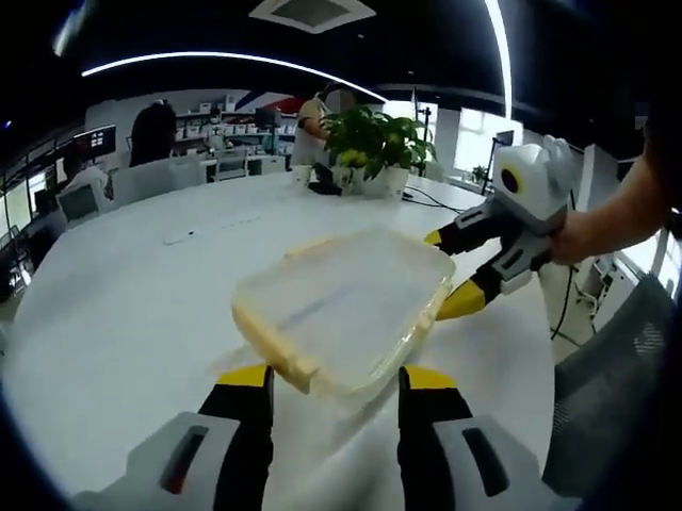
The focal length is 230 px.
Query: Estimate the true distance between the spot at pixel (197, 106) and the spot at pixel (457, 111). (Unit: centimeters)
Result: Estimated: 629.7 centimeters.
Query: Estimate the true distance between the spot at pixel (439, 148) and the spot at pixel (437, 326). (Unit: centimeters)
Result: Estimated: 611.8 centimeters.
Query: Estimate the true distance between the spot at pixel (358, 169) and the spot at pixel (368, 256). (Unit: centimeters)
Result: Estimated: 61.8 centimeters.
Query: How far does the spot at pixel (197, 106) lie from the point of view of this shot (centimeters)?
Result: Depth: 340.4 centimeters.
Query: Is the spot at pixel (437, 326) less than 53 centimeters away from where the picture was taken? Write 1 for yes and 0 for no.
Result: 1
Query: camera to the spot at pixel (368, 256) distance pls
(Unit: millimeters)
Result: Roughly 183 millimeters from the viewpoint.
